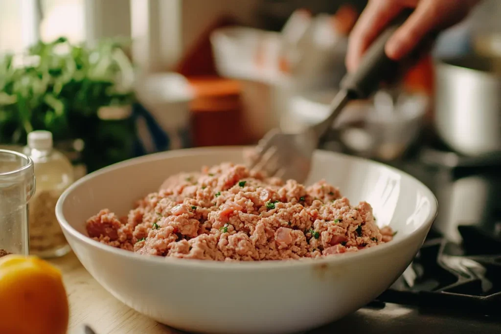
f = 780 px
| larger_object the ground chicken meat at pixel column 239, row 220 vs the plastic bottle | The ground chicken meat |
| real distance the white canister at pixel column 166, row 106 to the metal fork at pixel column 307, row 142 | 11 inches |
